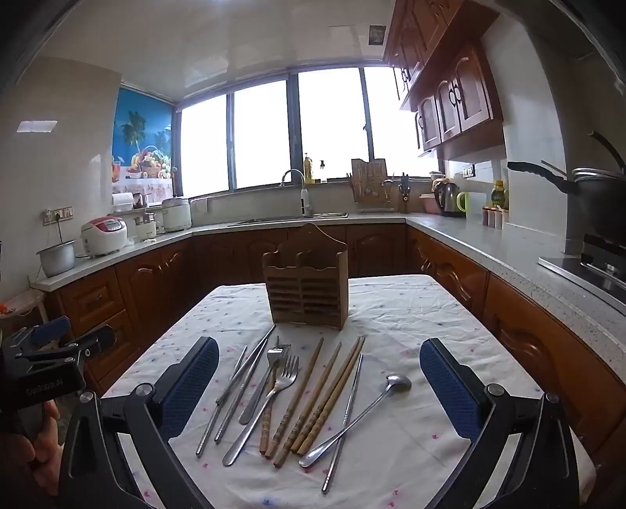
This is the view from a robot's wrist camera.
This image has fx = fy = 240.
The distance from the camera to the table at (411, 305) comes out to 48 cm.
Of the kettle at (448, 197) and the spot at pixel (351, 100), the more remote from the camera is the spot at pixel (351, 100).
In the real scene, the table at (411, 305) and the spot at pixel (249, 130) are separated by 221 cm, point to point.
The nearer to the camera, of the wooden slatted utensil holder at (306, 287) and the long spoon at (363, 410), is the long spoon.
The distance of the long spoon at (363, 410) from the grey counter at (508, 250) is about 53 cm.
